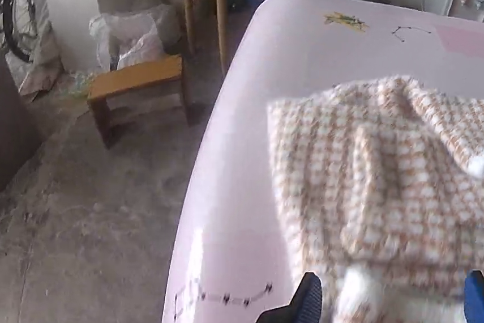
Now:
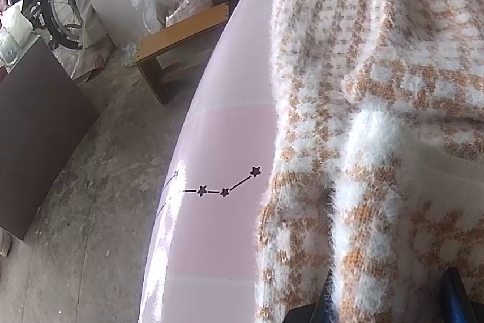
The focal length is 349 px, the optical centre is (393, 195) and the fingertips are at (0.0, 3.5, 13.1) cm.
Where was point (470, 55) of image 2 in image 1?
[428, 218]
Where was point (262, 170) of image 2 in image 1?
[274, 288]
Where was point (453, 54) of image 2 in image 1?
[417, 217]
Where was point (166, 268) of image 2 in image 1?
out of view
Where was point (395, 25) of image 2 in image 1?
[377, 189]
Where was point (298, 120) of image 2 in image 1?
[312, 263]
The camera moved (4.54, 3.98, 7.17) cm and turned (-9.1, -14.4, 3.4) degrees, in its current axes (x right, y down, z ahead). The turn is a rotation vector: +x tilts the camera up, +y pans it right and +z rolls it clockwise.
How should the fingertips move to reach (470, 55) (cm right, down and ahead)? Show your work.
Match in image 1: (428, 218)
Lens distortion: too large to triangulate
Depth by eye ≈ 14.6 cm
Right of the camera ≈ 3.5 cm
Down from the camera ≈ -6.3 cm
From the fingertips = (right, down, depth) - fingertips = (3.5, -6.3, 14.6) - (0.0, 3.5, 13.1) = (3.5, -9.8, 1.5) cm
Would closing now pinch that exact spot? no
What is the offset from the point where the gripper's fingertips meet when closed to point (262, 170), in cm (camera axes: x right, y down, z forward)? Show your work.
Match in image 1: (274, 288)
Lens distortion: significant, but it mostly cancels in the depth
With the camera's turn undone = (274, 288) rotated by (9.1, 14.4, -3.4) degrees = (372, 231)
Parallax in x = 372 - 262 = 110 px
Pixels from centre = 372 - 393 = -21 px
Depth = (focal length × move right - pixels from centre × move ahead) / parallax = (349 × 4.54 - (-21) × 7.17) / 110 = (1584.46 - (-150.57)) / 110 = 1735.03 / 110 = 15.8 cm
Right of the camera ≈ -6.2 cm
Down from the camera ≈ -1.2 cm
From the fingertips = (right, down, depth) - fingertips = (-6.2, -1.2, 15.8) - (0.0, 3.5, 13.1) = (-6.2, -4.7, 2.7) cm
Would closing now pinch that exact spot? no
